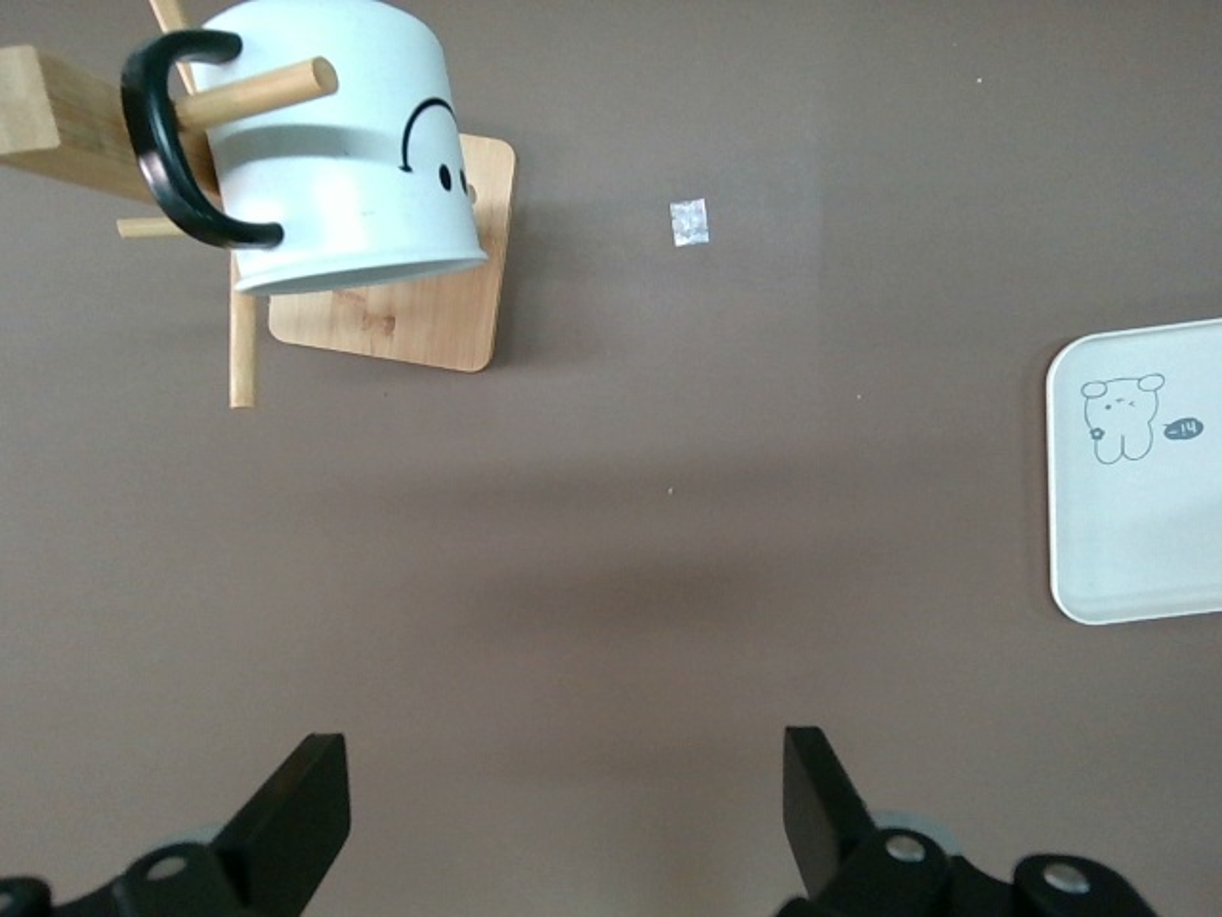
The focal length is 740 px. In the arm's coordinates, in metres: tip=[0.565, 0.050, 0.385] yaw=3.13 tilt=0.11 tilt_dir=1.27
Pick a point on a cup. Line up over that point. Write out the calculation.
Cup: pixel (335, 155)
Spot straight below the gripper: (620, 447)
Gap right in the image ≈ -0.082 m
Gap up in the image ≈ 0.148 m
Image right, in the arm's axes = (cos(yaw), sin(yaw)) = (cos(3.13), sin(3.13)) = (-1.000, 0.012)
Image up, in the arm's axes = (-sin(yaw), cos(yaw)) = (-0.012, -1.000)
Move = gap right × image right + gap up × image up = -0.082 × (-1.000, 0.012) + 0.148 × (-0.012, -1.000) = (0.080, -0.149) m
New position = tip + move = (0.565, 0.050) + (0.080, -0.149) = (0.645, -0.099) m
Length of the move = √(0.080² + (-0.149)²) = 0.169 m
Lined up to begin with (within 0.02 m)? 0.169 ≥ 0.02, so no
